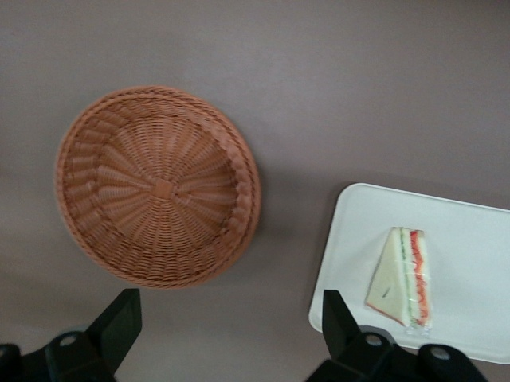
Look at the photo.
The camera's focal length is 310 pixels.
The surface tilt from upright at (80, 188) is 34°.
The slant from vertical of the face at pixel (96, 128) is 30°.
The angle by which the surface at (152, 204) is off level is 3°.
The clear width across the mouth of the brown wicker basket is 275 millimetres.
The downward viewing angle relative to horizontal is 77°.
